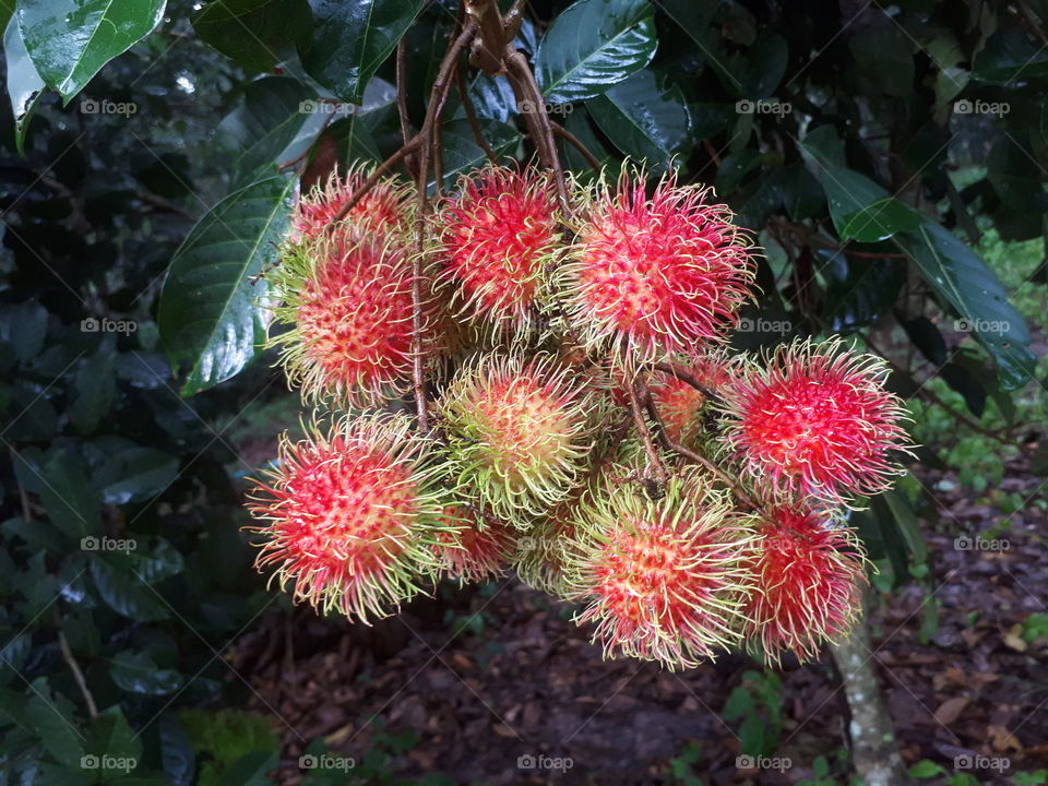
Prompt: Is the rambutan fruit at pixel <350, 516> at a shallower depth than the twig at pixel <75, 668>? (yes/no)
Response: Yes

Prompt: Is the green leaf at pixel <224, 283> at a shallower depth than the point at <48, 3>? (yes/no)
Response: No

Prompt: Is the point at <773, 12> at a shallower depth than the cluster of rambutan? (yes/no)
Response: No

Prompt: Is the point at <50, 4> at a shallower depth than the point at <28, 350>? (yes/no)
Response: Yes

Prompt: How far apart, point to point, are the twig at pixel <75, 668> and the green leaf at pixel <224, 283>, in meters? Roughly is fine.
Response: Approx. 0.28 metres

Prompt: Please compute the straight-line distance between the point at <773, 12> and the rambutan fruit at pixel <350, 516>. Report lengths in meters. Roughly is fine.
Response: Approx. 0.37 metres

